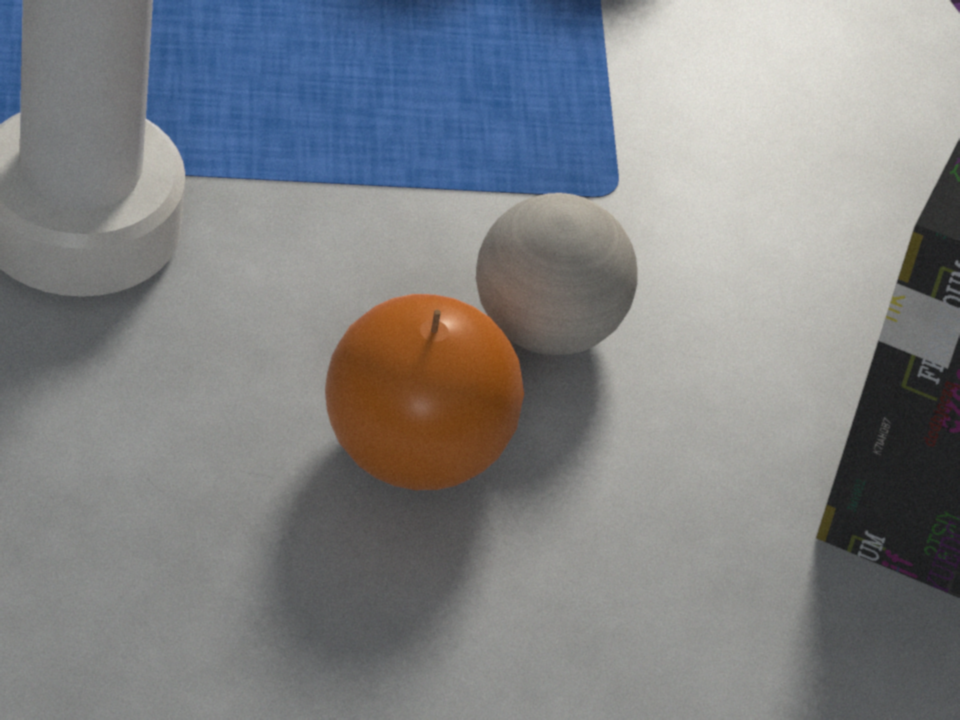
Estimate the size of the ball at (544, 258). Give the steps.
Physical span ≈ 6.2 cm
Endpoints: (504, 214), (611, 333)
Apparent span = √((611 - 504)² + (333 - 214)²) = 160 px
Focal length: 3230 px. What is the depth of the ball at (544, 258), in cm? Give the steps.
Distance = focal length · physical span / apparent span = 3230 · 6.2 / 160 = 125.2 cm
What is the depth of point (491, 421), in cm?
118.3
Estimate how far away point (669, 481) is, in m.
1.239
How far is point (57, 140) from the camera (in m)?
1.222
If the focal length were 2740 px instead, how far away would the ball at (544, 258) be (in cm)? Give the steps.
Distance = focal length · physical span / apparent span = 2740 · 6.2 / 160 = 106.2 cm
